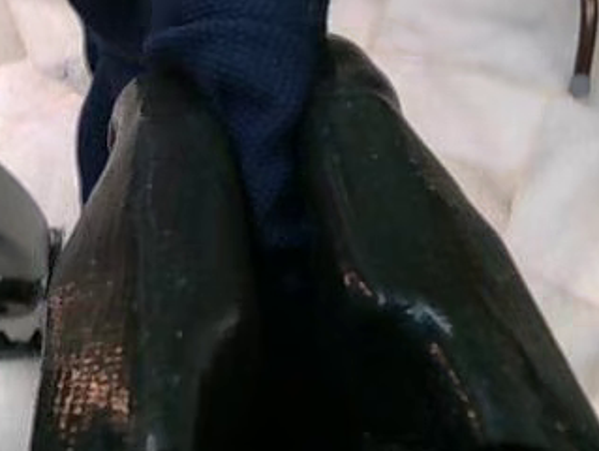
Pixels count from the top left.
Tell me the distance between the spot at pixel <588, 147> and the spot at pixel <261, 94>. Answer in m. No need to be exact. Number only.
1.03
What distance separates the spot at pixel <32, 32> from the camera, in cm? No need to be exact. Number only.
96
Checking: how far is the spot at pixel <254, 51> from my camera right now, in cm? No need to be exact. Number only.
7
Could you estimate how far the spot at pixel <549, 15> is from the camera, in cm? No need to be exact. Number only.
113
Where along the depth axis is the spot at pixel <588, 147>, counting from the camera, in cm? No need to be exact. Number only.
102
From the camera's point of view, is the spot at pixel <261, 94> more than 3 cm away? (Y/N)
Y
